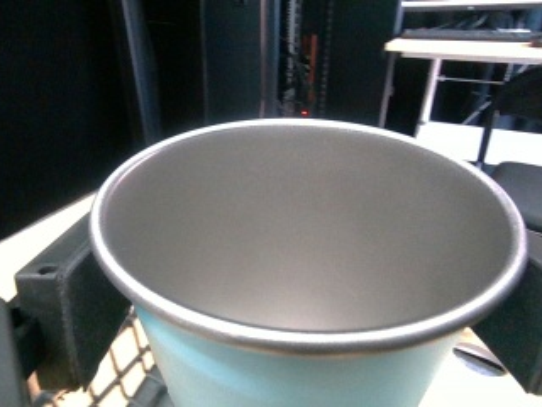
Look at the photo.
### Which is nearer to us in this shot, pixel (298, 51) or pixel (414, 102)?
The closer one is pixel (414, 102).

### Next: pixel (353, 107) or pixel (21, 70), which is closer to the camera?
Pretty sure it's pixel (21, 70).

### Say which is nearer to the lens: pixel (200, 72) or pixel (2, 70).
Pixel (2, 70) is closer.

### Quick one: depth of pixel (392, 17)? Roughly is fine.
Around 5 feet.

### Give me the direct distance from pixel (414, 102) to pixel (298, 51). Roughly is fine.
Around 2 feet.

